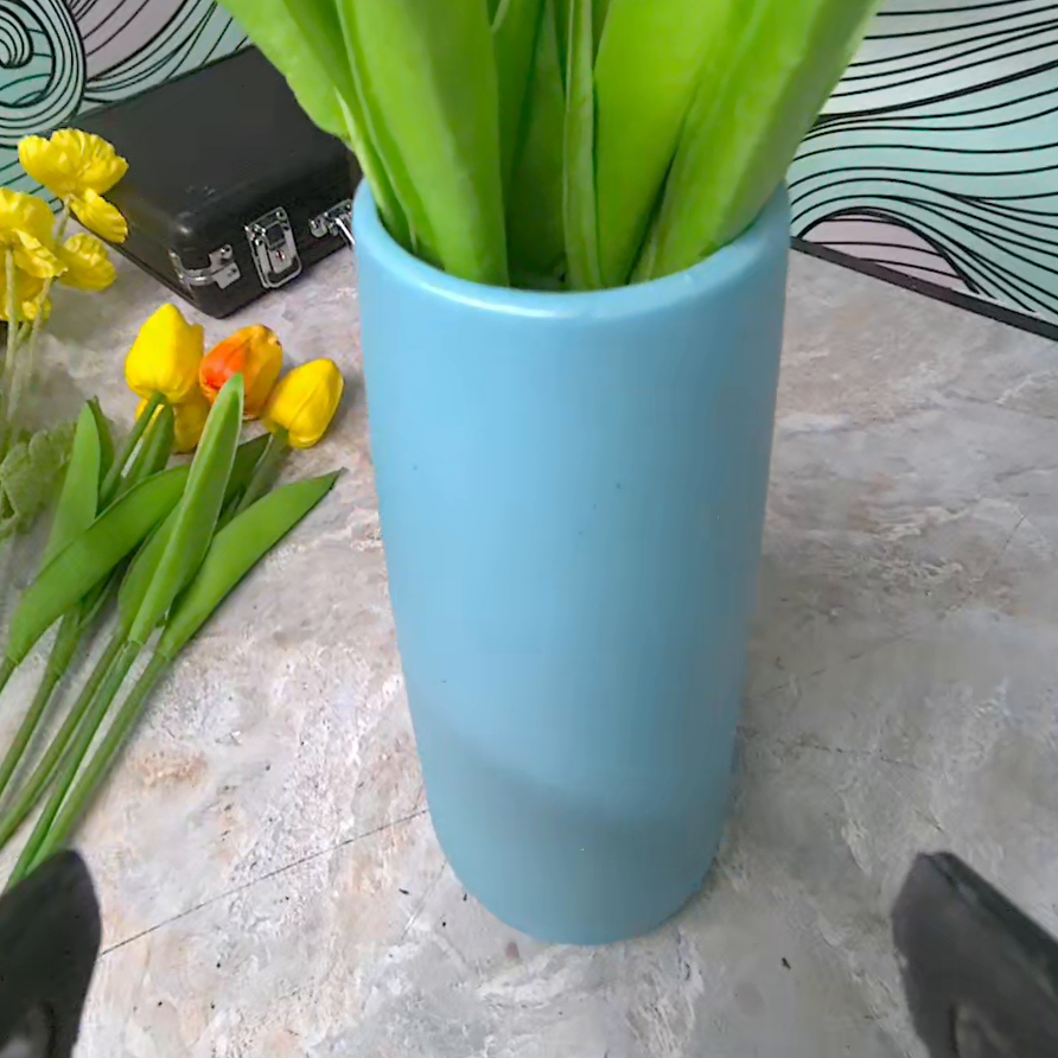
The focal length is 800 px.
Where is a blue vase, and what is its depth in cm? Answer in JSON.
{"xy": [571, 546], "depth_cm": 14.4}
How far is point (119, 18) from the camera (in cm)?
61.2
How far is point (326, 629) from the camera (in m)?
0.342
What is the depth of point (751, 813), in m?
0.276
